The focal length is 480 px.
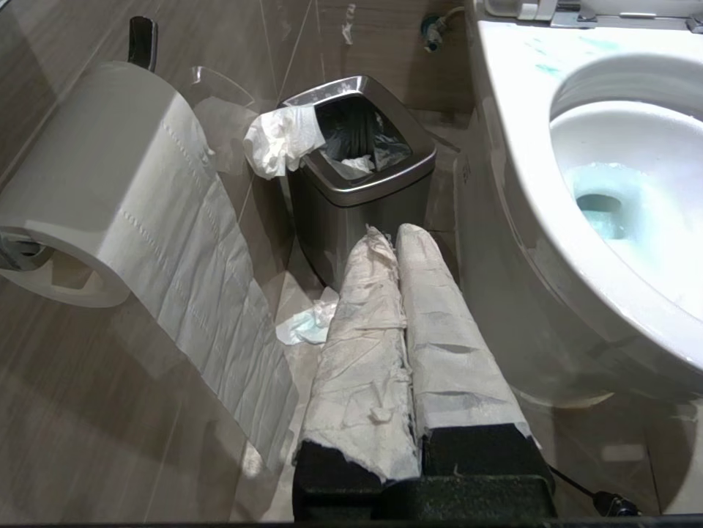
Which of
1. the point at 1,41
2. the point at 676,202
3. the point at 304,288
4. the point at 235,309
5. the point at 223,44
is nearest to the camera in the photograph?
the point at 1,41

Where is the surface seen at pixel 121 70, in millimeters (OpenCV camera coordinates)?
(-112, -94, 231)

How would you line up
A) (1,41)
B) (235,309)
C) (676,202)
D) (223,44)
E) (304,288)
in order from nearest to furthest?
(1,41) < (235,309) < (223,44) < (676,202) < (304,288)

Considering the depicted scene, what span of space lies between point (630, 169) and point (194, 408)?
650 mm

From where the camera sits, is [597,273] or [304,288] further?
[304,288]

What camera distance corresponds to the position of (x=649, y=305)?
38.9 centimetres

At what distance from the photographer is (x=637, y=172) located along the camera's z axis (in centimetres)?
66.7

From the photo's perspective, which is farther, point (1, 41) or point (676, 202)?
point (676, 202)

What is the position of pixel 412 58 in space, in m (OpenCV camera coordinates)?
(0.136, -0.459, 1.074)

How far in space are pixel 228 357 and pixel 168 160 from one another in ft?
0.540

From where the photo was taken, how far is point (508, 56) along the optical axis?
0.591 meters

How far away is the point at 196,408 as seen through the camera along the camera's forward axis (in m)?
0.538

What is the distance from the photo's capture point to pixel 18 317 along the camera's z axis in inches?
10.77

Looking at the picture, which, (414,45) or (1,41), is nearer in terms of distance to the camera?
(1,41)

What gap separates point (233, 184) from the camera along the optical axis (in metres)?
0.608

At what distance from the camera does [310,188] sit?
699mm

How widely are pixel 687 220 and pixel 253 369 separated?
1.922 feet

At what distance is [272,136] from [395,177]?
0.179m

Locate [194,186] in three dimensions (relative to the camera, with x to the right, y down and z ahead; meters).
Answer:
(-0.087, -0.043, 0.265)

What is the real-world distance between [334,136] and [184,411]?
0.518 metres

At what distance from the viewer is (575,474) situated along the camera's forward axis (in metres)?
0.702

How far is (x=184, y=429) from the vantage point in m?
0.510

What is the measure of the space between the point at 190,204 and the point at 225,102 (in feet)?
1.037
